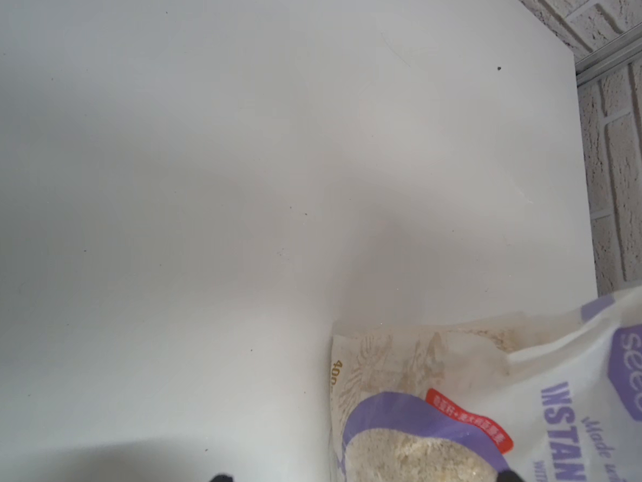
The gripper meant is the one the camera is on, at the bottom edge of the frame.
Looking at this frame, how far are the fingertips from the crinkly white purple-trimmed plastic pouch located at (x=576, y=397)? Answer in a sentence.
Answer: The gap is 99 millimetres.
